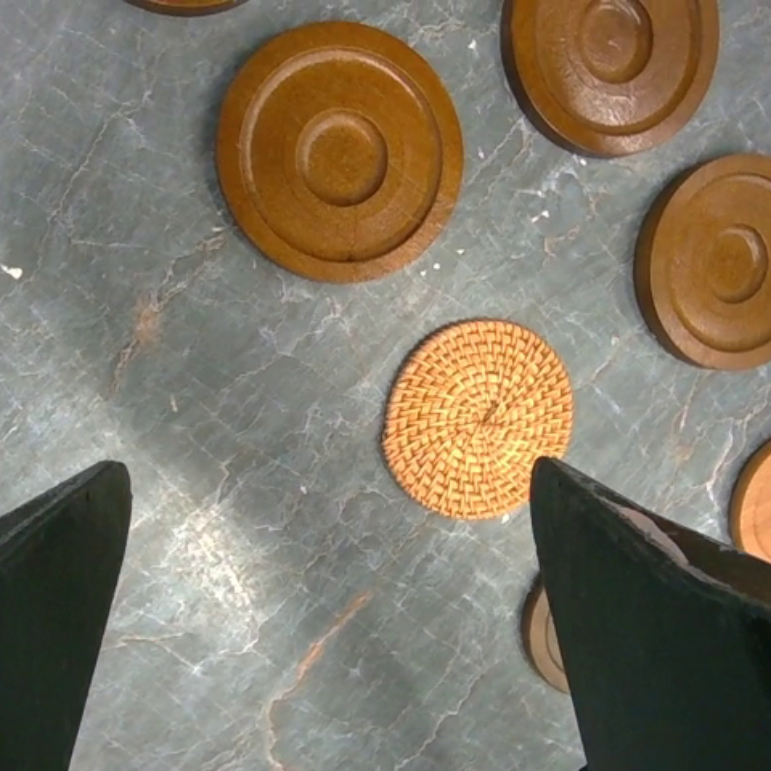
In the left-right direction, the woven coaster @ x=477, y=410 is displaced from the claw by 2.8 inches right.
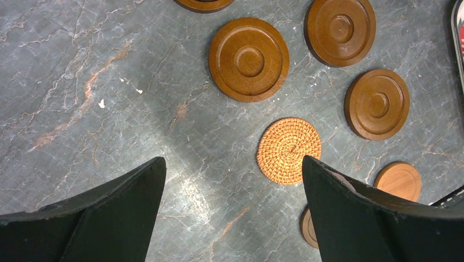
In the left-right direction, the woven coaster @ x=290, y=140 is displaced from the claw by 3.2 inches right.
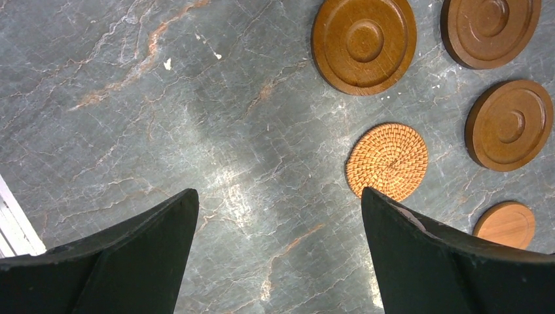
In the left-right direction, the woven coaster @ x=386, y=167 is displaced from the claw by 4.8 inches right.
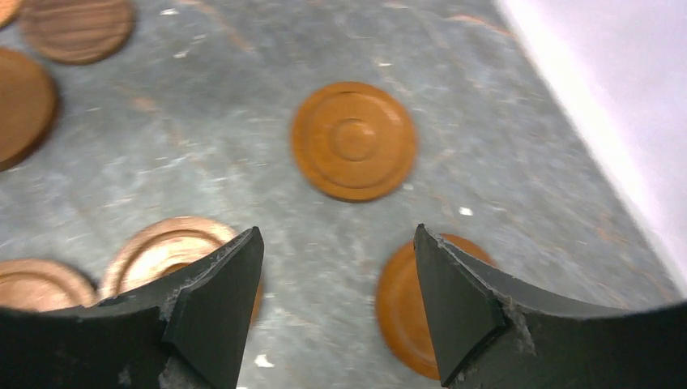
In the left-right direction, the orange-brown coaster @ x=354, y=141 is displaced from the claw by 0.5 inches right.
